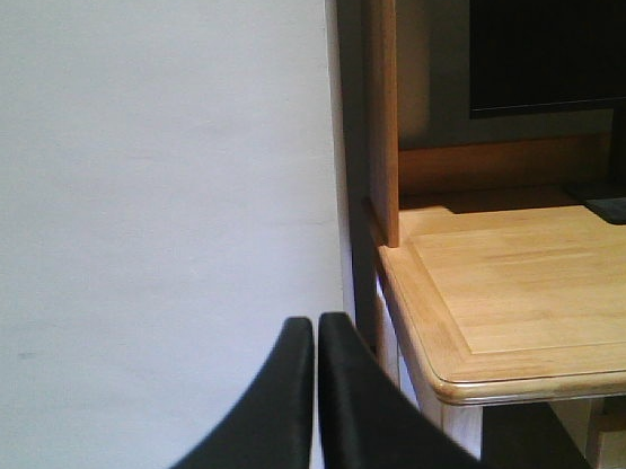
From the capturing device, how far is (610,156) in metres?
0.889

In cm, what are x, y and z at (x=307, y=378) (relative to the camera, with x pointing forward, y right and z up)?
(9.2, -0.1, -2.3)

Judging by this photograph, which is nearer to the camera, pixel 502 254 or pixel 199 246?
pixel 502 254

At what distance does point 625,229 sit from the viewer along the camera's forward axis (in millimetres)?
742

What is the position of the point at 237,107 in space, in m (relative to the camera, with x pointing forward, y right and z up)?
(0.695, -0.094, 0.159)

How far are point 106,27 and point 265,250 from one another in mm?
339

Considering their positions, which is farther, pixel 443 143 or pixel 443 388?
pixel 443 143

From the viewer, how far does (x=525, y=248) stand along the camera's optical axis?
27.82 inches

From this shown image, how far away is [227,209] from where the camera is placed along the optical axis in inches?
29.27

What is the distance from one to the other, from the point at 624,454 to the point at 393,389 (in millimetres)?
524

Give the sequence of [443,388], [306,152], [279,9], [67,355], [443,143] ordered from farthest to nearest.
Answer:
1. [443,143]
2. [67,355]
3. [306,152]
4. [279,9]
5. [443,388]

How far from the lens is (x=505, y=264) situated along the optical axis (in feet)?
2.190

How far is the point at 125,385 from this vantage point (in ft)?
2.743

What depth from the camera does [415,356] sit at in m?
0.528

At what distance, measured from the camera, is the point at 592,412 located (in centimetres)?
49.8

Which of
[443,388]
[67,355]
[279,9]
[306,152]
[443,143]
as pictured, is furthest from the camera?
[443,143]

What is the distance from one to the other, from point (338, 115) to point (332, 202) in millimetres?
113

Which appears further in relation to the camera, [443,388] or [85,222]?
[85,222]

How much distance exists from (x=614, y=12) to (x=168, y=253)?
26.16 inches

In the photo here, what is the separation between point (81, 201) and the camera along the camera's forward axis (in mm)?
736

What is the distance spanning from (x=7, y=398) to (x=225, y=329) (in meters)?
0.339

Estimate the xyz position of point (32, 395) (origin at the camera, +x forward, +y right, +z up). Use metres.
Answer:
(0.837, -0.411, -0.235)

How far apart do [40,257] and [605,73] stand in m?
0.799
